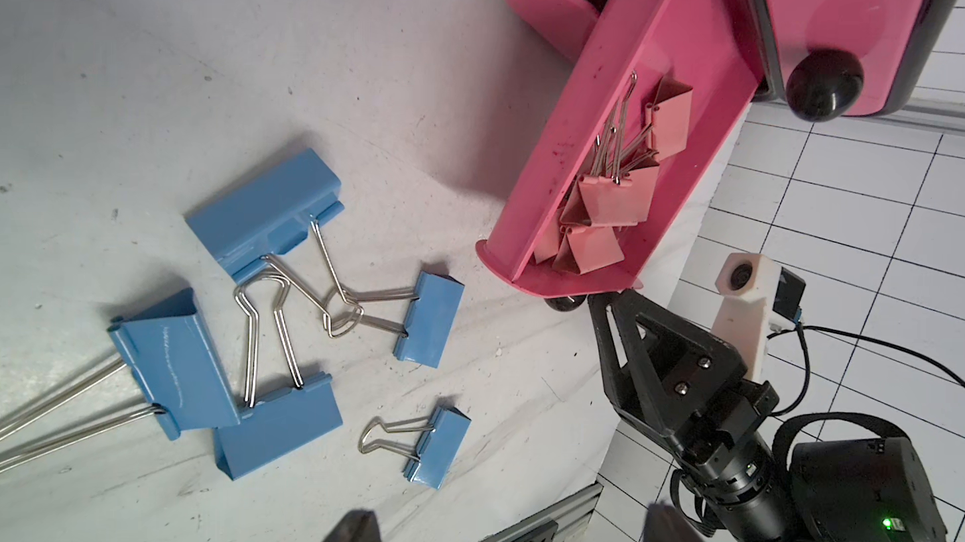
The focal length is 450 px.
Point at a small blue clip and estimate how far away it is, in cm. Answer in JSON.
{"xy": [161, 340], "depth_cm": 15.6}
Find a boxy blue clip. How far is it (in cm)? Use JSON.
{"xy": [258, 218], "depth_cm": 16.8}
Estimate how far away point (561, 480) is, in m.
0.63
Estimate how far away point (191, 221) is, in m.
0.16
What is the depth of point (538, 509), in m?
0.60
